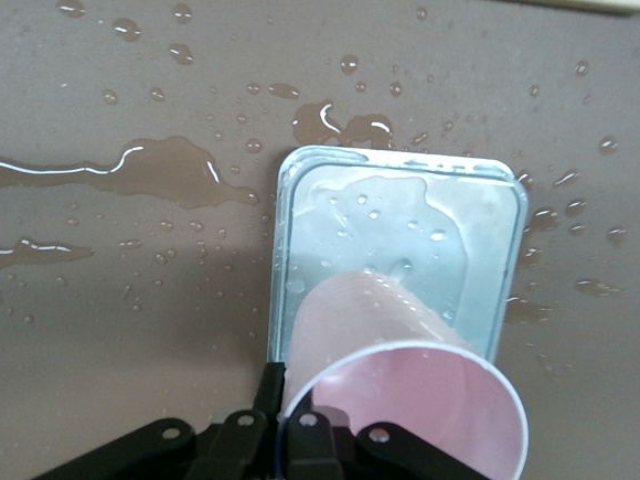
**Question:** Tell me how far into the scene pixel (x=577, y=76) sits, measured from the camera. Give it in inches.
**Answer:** 10.8

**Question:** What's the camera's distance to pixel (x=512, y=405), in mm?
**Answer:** 142

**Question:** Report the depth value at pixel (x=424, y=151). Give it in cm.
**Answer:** 27.5

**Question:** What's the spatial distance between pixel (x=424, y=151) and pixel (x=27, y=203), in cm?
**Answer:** 24.6

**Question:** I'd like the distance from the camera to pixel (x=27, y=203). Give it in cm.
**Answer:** 25.3

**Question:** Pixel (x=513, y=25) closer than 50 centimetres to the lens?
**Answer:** Yep.

